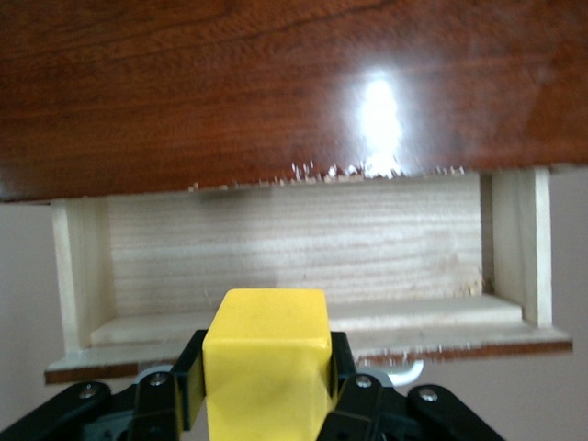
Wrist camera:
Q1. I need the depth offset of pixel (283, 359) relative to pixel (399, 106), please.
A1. -0.055 m

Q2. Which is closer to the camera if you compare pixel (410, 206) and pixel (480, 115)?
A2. pixel (480, 115)

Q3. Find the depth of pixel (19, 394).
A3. 0.405 m

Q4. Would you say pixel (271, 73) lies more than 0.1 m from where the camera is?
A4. yes

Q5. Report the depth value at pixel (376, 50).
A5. 0.189 m

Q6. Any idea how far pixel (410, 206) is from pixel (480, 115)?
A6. 0.099 m

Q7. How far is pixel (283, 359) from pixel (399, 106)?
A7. 0.140 m

